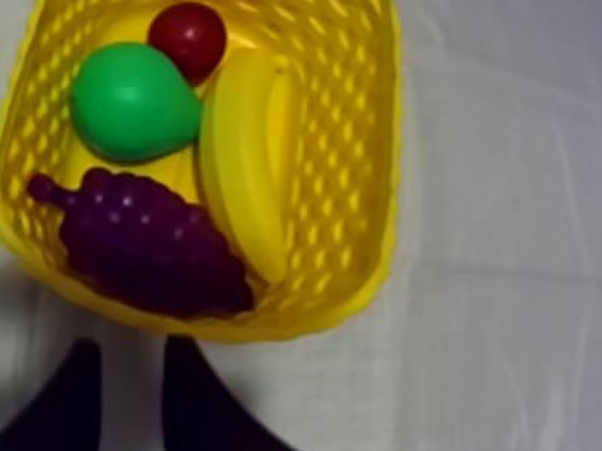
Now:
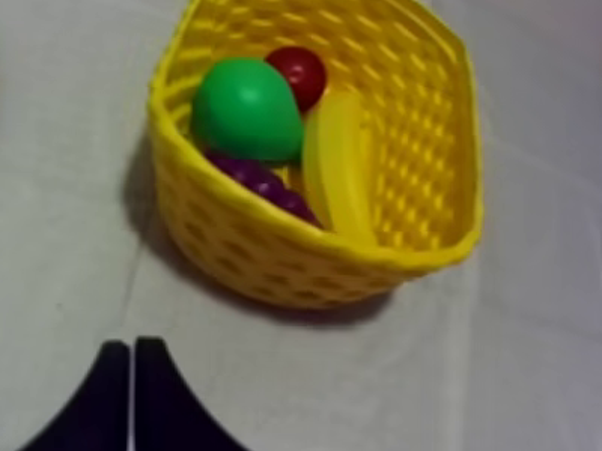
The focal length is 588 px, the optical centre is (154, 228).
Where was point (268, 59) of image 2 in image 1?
[152, 31]
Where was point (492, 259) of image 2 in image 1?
[438, 208]
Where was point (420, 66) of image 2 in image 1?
[340, 11]
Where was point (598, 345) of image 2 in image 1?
[560, 284]
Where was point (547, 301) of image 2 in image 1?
[502, 246]
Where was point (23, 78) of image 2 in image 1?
out of view
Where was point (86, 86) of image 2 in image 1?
out of view
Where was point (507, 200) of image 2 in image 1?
[460, 130]
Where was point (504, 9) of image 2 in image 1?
out of view
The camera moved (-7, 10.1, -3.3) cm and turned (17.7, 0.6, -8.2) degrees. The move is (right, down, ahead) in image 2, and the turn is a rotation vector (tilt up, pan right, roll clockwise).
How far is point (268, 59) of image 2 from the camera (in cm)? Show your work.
Match in image 1: (152, 31)
Lens distortion: too large to triangulate
Depth ≈ 37.5 cm
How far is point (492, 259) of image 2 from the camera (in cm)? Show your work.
Match in image 1: (438, 208)
Lens distortion: too large to triangulate
Depth ≈ 37.8 cm
